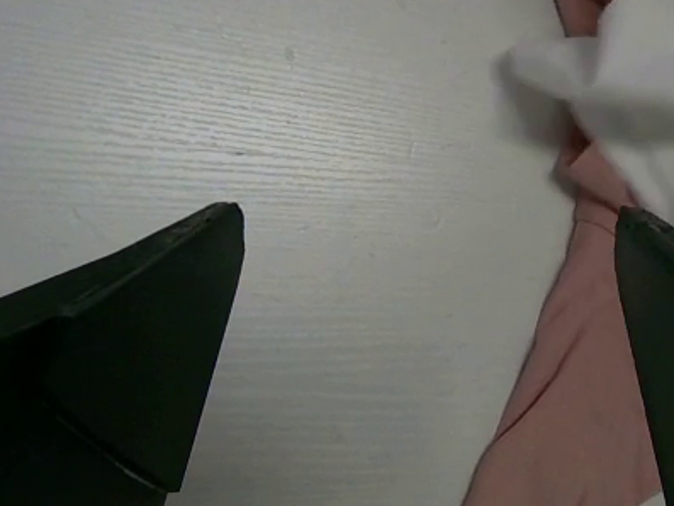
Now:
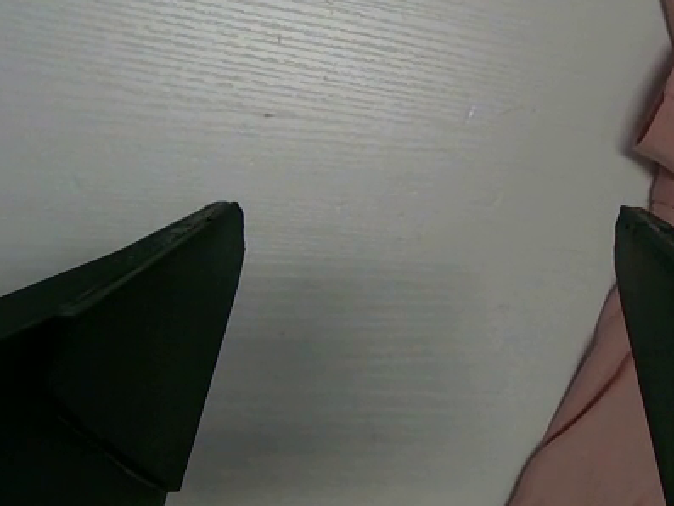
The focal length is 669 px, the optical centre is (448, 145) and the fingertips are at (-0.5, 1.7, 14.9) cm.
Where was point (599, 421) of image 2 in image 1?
[542, 417]
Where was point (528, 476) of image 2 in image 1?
[482, 471]
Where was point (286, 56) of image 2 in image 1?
[254, 104]
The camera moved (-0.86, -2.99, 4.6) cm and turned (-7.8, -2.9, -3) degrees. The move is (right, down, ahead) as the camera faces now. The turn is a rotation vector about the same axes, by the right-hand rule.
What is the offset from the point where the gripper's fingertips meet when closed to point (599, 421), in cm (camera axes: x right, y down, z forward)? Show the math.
Match in image 1: (542, 417)
Lens distortion: small
Corrected for the turn = (542, 417) rotated by (7.8, 2.9, 3) degrees = (560, 323)
Shift in y = 323 - 421 = -98 px
Pixels from centre = 323 - 145 = 178 px
Depth = (focal length * move down - pixels from centre * move ahead) / shift = (669 * (-2.99) - 178 * 4.6) / (-98) = (-2000.31 - 818.8) / (-98) = -2819.11 / (-98) = 28.8 cm
Right of the camera ≈ 6.6 cm
Down from the camera ≈ 12.0 cm
From the fingertips = (right, down, depth) - fingertips = (6.6, 12.0, 28.8) - (-0.5, 1.7, 14.9) = (7.1, 10.3, 13.9) cm
Between the fingers? no
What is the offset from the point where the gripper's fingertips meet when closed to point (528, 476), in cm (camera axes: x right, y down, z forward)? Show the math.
Match in image 1: (482, 471)
Lens distortion: small
Corrected for the turn = (482, 471) rotated by (7.8, 2.9, 3) degrees = (499, 368)
Shift in y = 368 - 476 = -108 px
Pixels from centre = 368 - 145 = 223 px
Depth = (focal length * move down - pixels from centre * move ahead) / shift = (669 * (-2.99) - 223 * 4.6) / (-108) = (-2000.31 - 1025.8) / (-108) = -3026.11 / (-108) = 28.0 cm
Right of the camera = (x - centre x) * depth / focal length = (528 - 448) * 28.0 / 669 = 3.3 cm
Down from the camera = (y - centre y) * depth / focal length = (476 - 145) * 28.0 / 669 = 13.9 cm
From the fingertips = (right, down, depth) - fingertips = (3.3, 13.9, 28.0) - (-0.5, 1.7, 14.9) = (3.8, 12.2, 13.1) cm
Between the fingers? no
